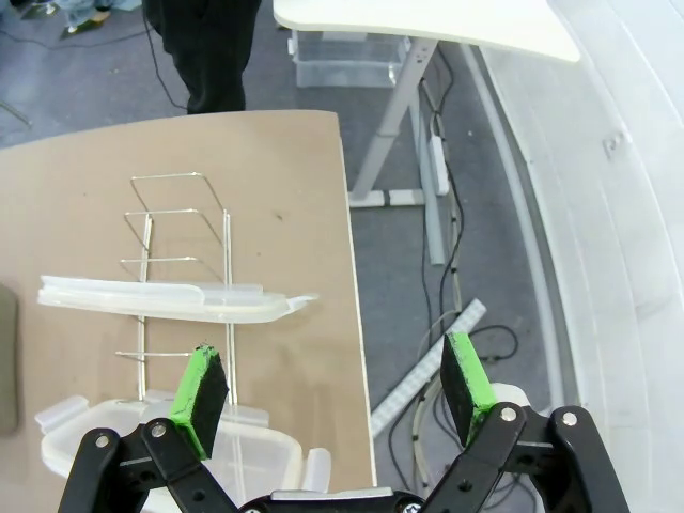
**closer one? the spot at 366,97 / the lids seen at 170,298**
lids seen at 170,298

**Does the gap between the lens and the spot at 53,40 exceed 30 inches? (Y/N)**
Y

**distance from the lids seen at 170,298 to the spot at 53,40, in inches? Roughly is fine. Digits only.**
106

